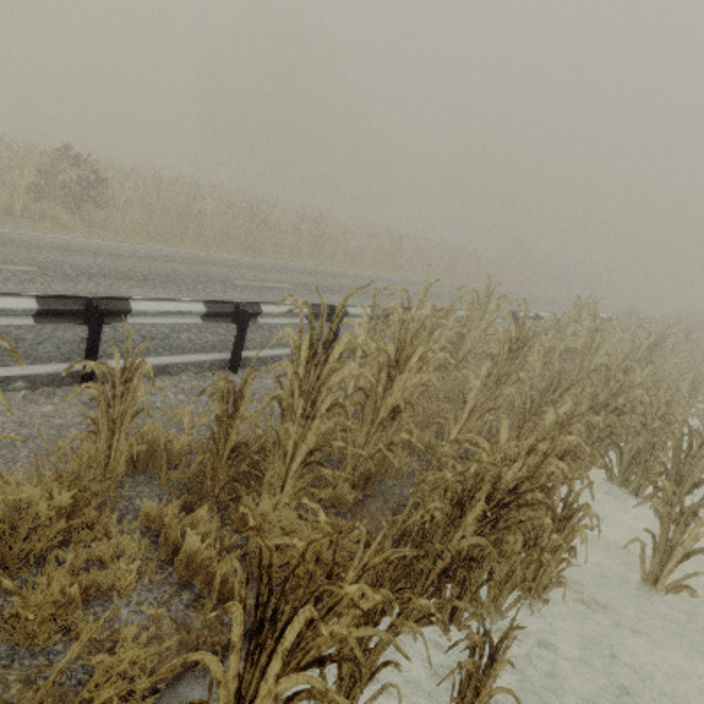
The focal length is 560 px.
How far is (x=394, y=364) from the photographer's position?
536 centimetres

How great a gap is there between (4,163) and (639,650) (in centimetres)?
1754

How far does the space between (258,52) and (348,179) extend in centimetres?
1685

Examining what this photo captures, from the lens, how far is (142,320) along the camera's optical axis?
265 inches

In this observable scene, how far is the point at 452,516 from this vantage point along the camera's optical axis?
4222 mm

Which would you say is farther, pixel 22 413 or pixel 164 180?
pixel 164 180

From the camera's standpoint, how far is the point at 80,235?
48.2 feet

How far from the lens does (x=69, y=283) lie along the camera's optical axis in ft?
29.7

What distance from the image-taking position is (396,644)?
283 centimetres

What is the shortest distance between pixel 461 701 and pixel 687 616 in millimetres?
4069

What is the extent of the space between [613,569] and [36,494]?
5960mm

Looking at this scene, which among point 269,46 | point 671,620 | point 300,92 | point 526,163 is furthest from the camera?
point 526,163

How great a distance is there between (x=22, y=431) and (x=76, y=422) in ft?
1.55

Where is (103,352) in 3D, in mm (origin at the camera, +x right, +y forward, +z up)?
(-2922, 6922, 11)

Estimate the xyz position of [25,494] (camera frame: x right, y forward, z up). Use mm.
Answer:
(-1862, 3398, -817)

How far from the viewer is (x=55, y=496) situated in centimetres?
356

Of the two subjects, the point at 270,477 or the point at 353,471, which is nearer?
the point at 270,477

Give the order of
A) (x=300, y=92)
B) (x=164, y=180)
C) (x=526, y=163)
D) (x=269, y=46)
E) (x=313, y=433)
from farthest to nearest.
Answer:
(x=526, y=163), (x=300, y=92), (x=269, y=46), (x=164, y=180), (x=313, y=433)

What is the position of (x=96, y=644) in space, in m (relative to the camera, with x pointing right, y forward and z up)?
(-1.42, 3.30, -1.64)

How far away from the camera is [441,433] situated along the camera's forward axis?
304 inches

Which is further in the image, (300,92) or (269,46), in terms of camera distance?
(300,92)
